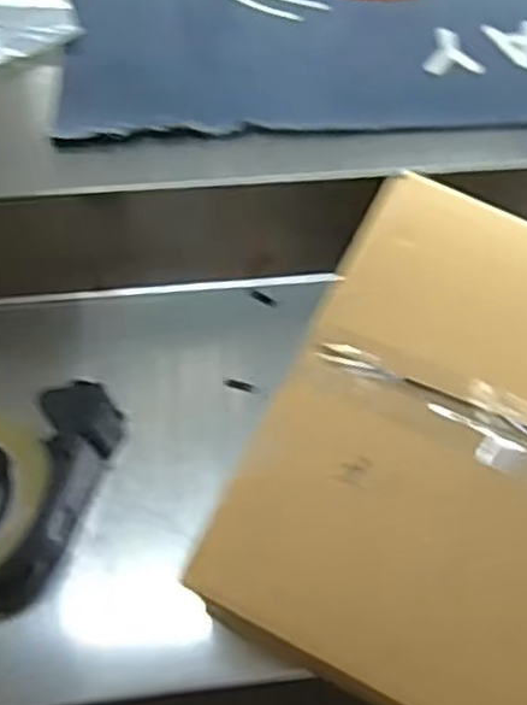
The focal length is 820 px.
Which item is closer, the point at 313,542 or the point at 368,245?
the point at 313,542

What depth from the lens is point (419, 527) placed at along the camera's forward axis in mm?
447

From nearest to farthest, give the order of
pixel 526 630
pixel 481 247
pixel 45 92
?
pixel 526 630, pixel 481 247, pixel 45 92

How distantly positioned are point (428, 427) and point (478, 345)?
6.1 centimetres

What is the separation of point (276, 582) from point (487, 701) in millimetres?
124

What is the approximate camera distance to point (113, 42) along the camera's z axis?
601 mm

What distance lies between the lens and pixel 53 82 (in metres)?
0.60

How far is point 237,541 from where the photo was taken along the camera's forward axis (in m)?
0.45

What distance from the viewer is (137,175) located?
22.10 inches

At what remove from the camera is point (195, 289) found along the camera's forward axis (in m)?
0.68

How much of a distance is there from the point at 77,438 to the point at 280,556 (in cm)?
20.0

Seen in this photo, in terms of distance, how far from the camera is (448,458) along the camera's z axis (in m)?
0.45

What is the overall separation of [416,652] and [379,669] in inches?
0.83

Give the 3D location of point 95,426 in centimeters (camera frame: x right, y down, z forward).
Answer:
(-11.6, 5.0, 59.9)

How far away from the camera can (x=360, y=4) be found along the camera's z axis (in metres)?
0.61

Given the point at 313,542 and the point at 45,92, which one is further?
the point at 45,92

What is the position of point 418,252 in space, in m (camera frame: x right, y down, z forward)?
(0.099, -0.064, 0.508)

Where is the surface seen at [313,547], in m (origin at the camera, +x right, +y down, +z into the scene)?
(0.029, 0.104, 0.451)

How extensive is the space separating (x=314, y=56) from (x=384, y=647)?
39.9 centimetres

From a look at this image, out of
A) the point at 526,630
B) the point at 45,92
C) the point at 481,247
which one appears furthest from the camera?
the point at 45,92

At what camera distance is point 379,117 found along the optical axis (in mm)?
561

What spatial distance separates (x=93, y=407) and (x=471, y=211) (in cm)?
29.5
